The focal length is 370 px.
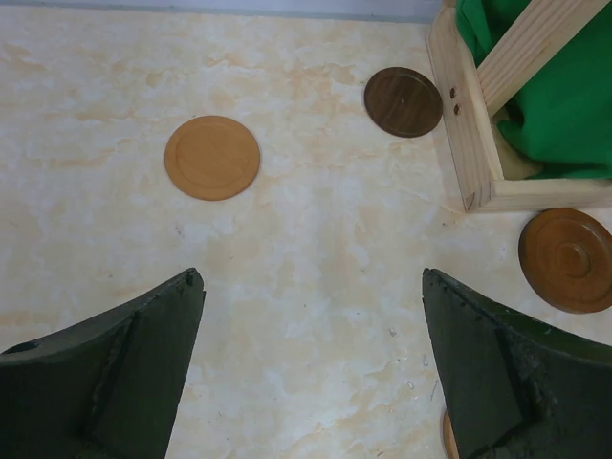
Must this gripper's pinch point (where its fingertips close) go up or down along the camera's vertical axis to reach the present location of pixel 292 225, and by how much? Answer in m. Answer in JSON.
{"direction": "up", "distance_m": 0.024}

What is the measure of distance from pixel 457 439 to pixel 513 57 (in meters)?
0.332

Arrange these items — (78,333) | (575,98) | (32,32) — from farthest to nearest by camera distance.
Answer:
(32,32), (575,98), (78,333)

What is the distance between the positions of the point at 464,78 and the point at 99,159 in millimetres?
367

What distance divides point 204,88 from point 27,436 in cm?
38.0

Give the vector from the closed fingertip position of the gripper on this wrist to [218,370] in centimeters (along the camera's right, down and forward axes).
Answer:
(-7.7, 9.7, 15.8)

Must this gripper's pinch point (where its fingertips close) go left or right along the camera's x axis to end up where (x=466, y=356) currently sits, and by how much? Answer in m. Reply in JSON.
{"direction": "right", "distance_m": 0.044}

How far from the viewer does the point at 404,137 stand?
15.82 inches

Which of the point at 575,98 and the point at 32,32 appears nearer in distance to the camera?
the point at 575,98

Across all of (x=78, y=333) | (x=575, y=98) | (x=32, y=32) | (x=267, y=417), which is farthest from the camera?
(x=32, y=32)

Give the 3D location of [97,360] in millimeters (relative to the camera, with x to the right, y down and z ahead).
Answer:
(-44, 27, 76)

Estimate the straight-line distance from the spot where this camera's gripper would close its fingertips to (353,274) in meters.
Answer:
0.204

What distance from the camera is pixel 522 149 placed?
0.384 metres

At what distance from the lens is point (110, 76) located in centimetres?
37.8

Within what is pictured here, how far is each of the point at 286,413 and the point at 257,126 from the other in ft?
0.887

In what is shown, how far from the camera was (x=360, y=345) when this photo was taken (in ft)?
1.079

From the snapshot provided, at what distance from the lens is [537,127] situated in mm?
355

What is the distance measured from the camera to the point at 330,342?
326 mm

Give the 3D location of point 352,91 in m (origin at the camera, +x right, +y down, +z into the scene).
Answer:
(0.046, -0.154, 0.414)

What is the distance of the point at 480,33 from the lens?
0.374m

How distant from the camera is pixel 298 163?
0.376 meters

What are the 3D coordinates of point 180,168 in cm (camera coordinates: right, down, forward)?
(-12.4, -5.8, 35.3)

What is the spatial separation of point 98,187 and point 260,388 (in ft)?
0.759

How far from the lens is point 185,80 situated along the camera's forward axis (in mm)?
388

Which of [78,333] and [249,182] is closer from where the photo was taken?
[78,333]

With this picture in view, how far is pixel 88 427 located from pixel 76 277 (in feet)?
0.935

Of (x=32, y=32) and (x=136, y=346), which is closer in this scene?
(x=136, y=346)
